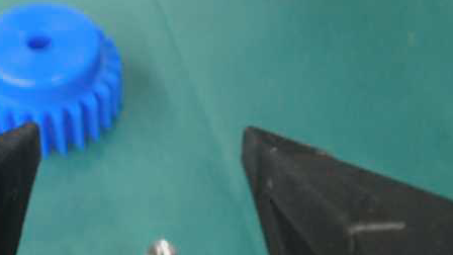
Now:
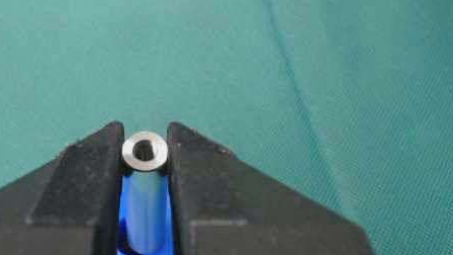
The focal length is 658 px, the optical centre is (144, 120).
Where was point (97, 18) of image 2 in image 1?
out of view
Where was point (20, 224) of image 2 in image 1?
on the gripper
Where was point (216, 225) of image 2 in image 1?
on the gripper
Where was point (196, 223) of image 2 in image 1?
on the gripper
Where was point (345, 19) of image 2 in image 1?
out of view
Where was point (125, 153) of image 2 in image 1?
moved
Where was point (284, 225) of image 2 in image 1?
on the gripper
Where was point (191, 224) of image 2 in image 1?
on the gripper
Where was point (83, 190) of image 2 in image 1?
on the gripper
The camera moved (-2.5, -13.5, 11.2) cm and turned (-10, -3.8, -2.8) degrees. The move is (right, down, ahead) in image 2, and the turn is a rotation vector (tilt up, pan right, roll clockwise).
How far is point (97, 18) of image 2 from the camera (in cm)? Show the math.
Match in image 1: out of view, so can't triangulate
Depth ≈ 29.7 cm
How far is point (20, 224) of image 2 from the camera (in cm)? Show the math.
Match in image 1: it moves with the camera, so can't triangulate
Depth ≈ 9.5 cm
